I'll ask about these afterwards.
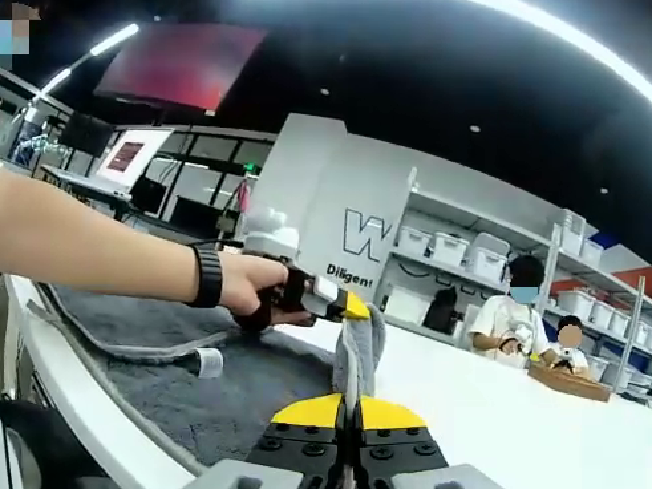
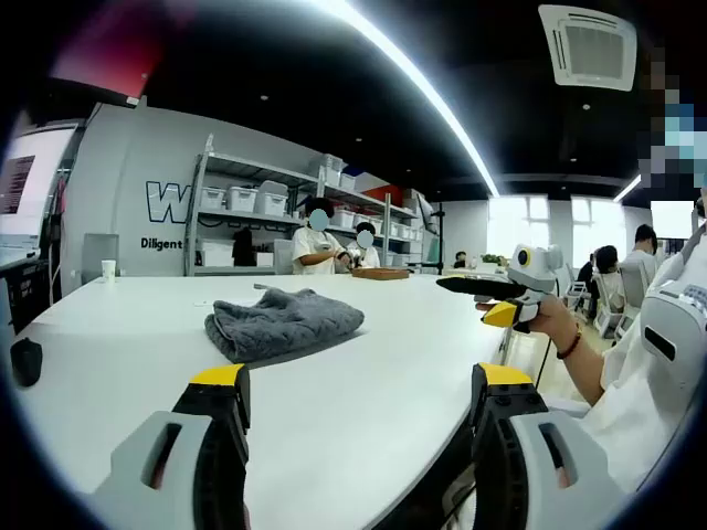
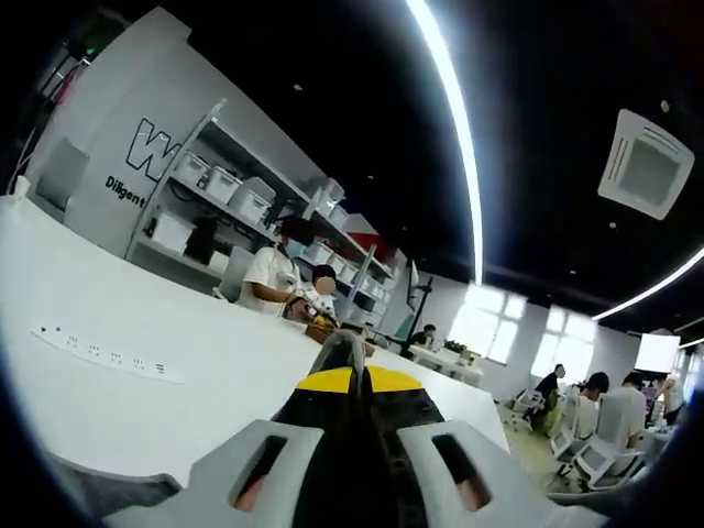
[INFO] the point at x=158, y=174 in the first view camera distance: 4.3m
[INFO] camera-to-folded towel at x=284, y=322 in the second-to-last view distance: 0.3m
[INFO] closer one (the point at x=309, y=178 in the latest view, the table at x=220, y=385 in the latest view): the table at x=220, y=385 in the latest view
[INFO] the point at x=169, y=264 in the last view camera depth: 1.9m
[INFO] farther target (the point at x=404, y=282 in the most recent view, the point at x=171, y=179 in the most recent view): the point at x=404, y=282 in the most recent view
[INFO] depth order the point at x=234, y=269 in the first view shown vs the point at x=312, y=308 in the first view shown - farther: the point at x=312, y=308 in the first view shown
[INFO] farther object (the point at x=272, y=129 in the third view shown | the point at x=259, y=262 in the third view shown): the point at x=272, y=129 in the third view shown
